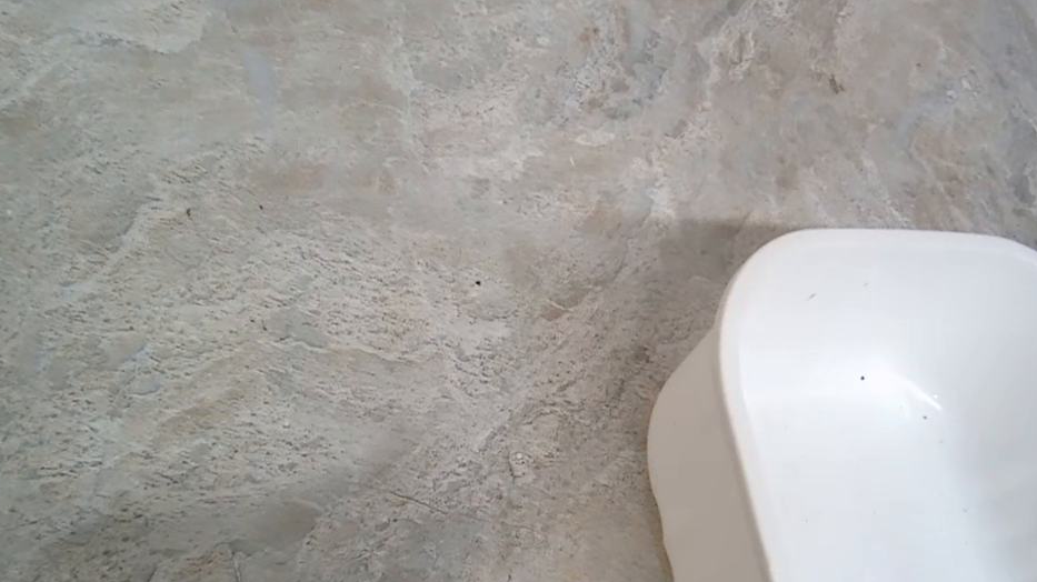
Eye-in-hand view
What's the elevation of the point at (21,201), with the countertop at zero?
0.0 cm
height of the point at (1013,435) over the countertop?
1.9 cm
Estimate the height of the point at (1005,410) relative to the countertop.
2.2 cm
